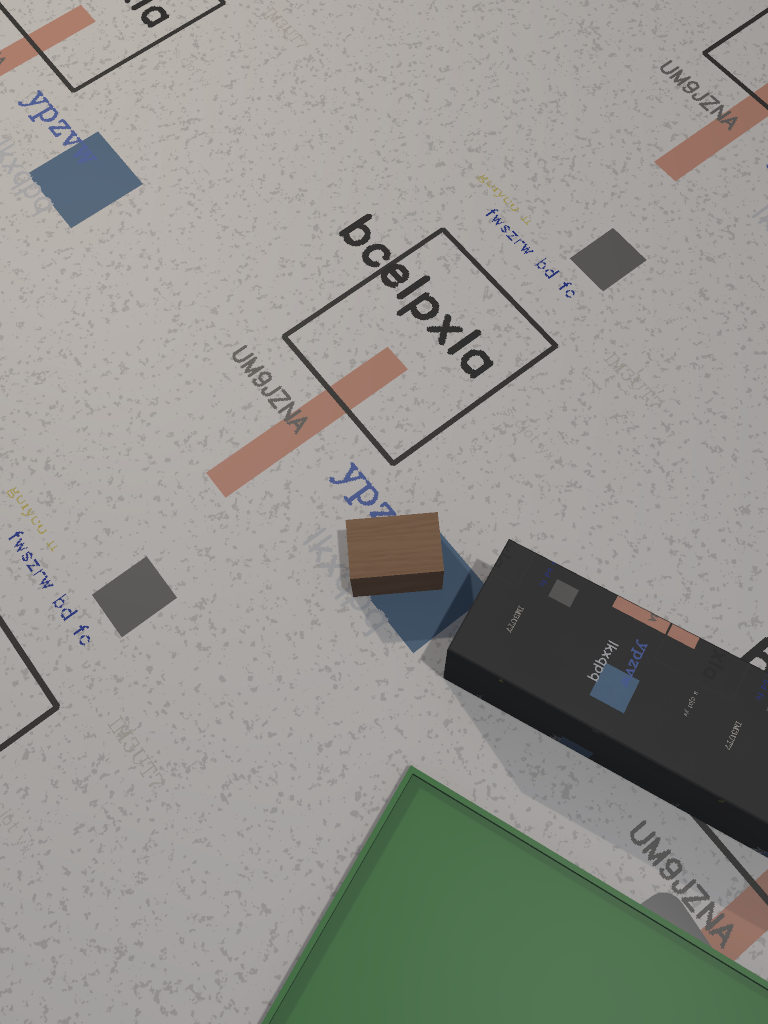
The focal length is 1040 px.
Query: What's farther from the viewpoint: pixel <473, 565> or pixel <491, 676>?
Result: pixel <473, 565>
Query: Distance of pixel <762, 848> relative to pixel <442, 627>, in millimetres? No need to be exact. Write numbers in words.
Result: one hundred ninety-six millimetres
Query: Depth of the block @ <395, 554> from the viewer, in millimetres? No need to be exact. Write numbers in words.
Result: five hundred fifty-four millimetres
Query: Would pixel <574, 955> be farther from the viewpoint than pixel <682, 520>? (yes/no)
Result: no
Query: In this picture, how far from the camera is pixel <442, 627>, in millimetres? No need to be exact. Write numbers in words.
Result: five hundred seventy-four millimetres
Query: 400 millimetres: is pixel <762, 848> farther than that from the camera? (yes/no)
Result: yes
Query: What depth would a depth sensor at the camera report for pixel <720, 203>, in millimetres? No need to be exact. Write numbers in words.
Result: six hundred seventy millimetres
